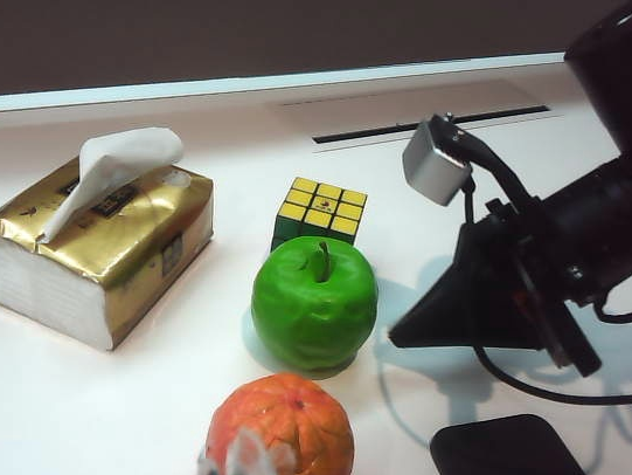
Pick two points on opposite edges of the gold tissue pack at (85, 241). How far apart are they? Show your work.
Physical span ≈ 12.3 cm
Edges: (21, 314), (146, 174)
Apparent span = √((146 - 21)² + (314 - 174)²) = 188 px
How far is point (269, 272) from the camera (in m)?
0.313
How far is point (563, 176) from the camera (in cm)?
58.4
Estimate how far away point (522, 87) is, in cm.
77.2
